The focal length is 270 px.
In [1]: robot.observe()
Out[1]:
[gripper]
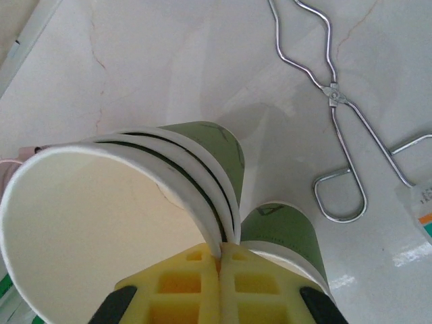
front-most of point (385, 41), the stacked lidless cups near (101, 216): The stacked lidless cups near (101, 216)
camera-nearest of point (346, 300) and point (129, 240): Point (129, 240)
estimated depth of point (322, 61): 208 mm
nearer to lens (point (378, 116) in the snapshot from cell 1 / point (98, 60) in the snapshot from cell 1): Point (378, 116) in the snapshot from cell 1
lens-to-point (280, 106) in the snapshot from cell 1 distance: 227 mm
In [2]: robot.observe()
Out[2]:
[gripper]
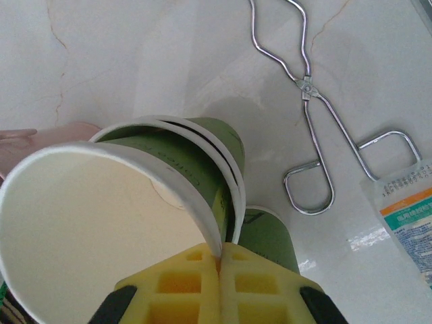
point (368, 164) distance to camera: 215 mm
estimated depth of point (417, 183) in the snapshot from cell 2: 207 mm
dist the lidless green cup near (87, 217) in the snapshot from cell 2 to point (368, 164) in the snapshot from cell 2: 208 mm
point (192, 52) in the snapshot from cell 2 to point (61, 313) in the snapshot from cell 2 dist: 199 mm
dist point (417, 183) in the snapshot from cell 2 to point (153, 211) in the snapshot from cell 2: 202 mm
